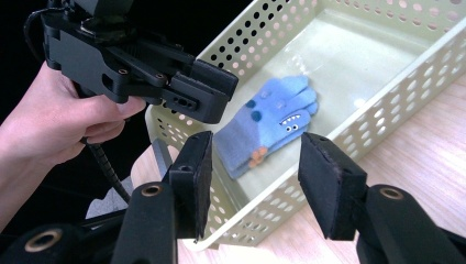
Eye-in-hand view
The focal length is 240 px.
Q1. To bring the basket at pixel (377, 50) to the middle of the view, should the viewport pan right or left?
A1. right

Q2. A hand reaching in from which edge of the photo is less likely to knock the basket at pixel (377, 50), left or right?
A2. left

